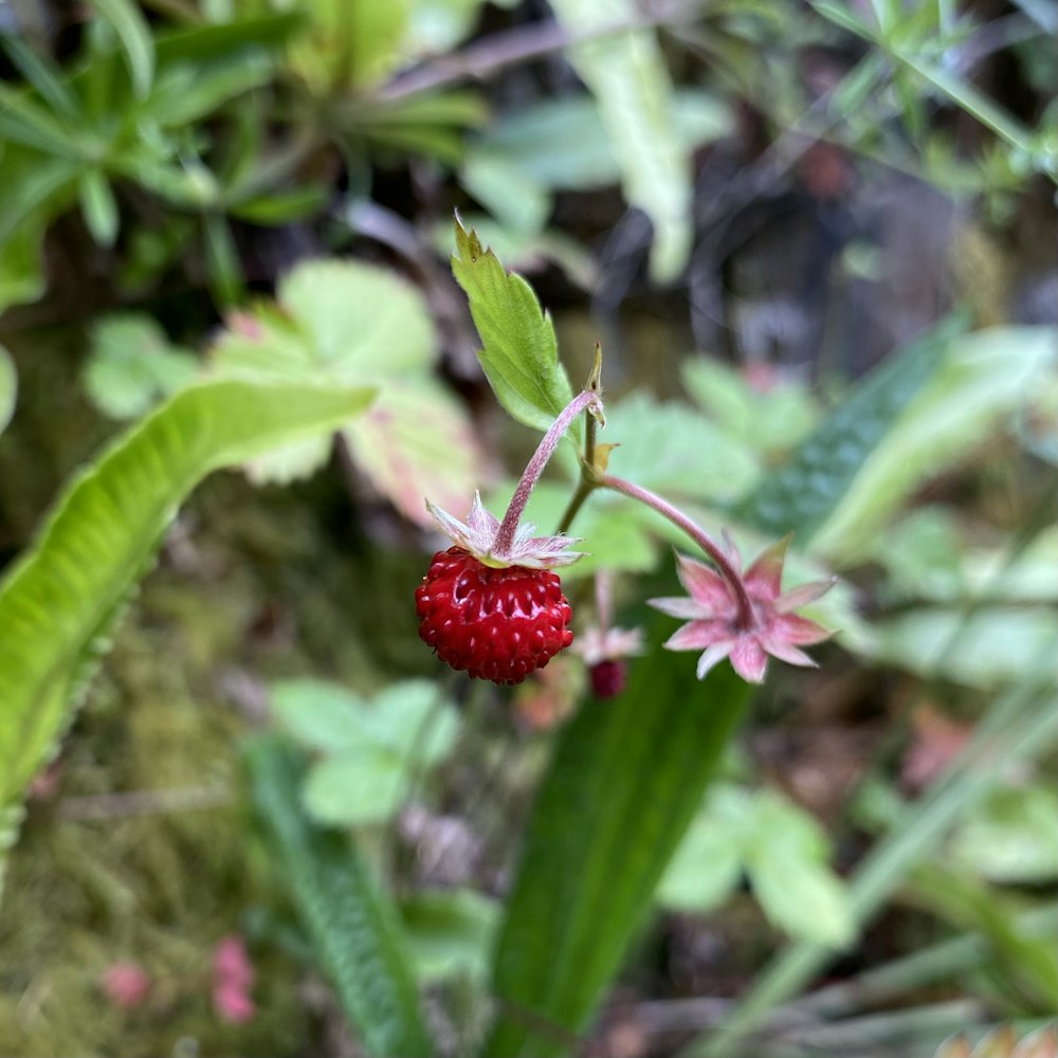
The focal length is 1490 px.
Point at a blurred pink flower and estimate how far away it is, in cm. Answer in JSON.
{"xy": [739, 624], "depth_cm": 12.2}
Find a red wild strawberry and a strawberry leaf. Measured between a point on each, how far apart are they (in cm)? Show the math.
Red wild strawberry: at (495, 598), depth ≈ 10.9 cm
Strawberry leaf: at (511, 335), depth ≈ 10.9 cm
Offset across the image ≈ 1.9 cm
Depth offset = 10.9 - 10.9 = 0.0 cm
Distance = sqrt(offset across the image^2 + depth offset^2) = sqrt(1.9^2 + 0.0^2) = 1.9 cm
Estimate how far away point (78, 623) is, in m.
0.15
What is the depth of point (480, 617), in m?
0.11
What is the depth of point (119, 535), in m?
0.15
